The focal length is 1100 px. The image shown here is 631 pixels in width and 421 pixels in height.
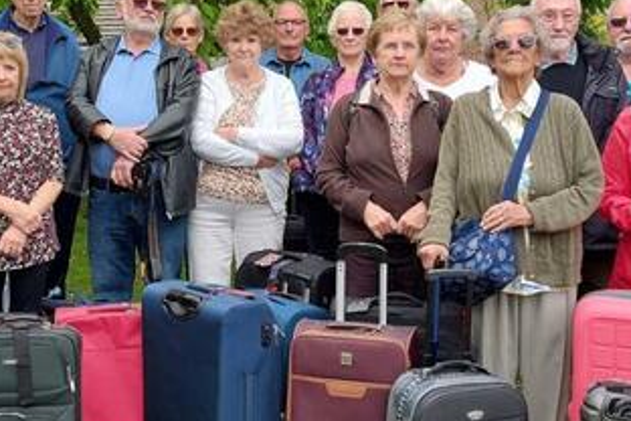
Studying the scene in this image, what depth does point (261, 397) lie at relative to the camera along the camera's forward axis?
14.8ft

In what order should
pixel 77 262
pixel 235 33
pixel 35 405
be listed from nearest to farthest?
pixel 35 405 < pixel 235 33 < pixel 77 262

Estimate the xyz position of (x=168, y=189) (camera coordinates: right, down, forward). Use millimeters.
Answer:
(-725, -105, 5390)

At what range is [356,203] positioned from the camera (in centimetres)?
488

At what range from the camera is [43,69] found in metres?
5.87

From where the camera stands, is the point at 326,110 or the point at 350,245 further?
the point at 326,110

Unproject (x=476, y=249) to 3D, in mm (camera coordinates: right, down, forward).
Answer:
(653, 162, 4525)

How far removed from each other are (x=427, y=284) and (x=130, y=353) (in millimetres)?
1387

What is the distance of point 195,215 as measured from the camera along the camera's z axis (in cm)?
548

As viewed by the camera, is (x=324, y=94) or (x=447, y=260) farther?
(x=324, y=94)

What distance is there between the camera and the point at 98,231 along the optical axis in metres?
5.74

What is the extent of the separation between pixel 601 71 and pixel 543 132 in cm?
90

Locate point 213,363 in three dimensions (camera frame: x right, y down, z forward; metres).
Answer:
(-0.42, 0.62, 4.44)

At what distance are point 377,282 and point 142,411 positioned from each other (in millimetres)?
1244

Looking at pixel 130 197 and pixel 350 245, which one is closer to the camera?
pixel 350 245

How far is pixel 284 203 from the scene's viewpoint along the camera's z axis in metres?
5.66

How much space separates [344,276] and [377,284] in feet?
1.27

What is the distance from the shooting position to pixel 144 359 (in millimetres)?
4935

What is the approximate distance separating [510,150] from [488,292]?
0.59 metres

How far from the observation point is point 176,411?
470 centimetres

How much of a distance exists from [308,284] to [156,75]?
141 centimetres

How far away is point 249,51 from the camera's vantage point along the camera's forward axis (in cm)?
546

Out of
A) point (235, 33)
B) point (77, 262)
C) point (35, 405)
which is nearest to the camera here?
point (35, 405)
